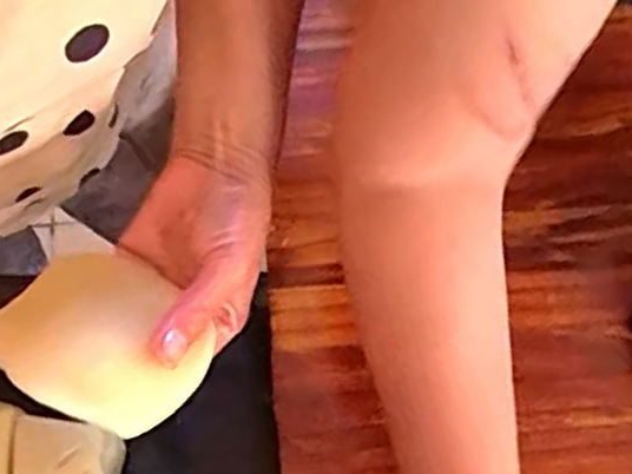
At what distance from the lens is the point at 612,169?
610mm

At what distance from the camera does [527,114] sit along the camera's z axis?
1.254 feet

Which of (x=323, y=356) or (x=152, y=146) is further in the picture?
(x=152, y=146)

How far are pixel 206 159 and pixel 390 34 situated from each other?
0.387 ft

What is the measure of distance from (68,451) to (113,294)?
172mm

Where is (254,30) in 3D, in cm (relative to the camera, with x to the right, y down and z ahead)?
(-3.1, -10.4, 43.8)

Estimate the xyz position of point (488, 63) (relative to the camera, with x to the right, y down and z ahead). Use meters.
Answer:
(0.069, -0.070, 0.350)

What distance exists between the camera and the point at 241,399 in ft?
2.031

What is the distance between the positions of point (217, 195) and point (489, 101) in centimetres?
14.2

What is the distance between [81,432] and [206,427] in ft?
0.309

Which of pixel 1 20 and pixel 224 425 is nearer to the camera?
pixel 1 20

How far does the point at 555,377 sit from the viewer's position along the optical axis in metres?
0.564

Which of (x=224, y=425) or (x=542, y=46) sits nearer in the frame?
(x=542, y=46)

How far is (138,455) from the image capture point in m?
0.606

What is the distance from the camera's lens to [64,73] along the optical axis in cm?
34.6

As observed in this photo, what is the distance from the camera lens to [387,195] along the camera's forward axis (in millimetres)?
418

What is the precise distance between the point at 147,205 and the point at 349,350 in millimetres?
178

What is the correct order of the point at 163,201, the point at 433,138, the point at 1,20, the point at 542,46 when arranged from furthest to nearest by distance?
the point at 163,201, the point at 433,138, the point at 542,46, the point at 1,20

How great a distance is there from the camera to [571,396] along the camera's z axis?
562 mm

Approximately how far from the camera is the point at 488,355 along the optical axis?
0.431 metres

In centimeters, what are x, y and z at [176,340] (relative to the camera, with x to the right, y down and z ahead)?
(-6.2, 4.6, 38.7)

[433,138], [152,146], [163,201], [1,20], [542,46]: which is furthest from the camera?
[152,146]

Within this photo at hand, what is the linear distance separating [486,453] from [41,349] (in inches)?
8.30
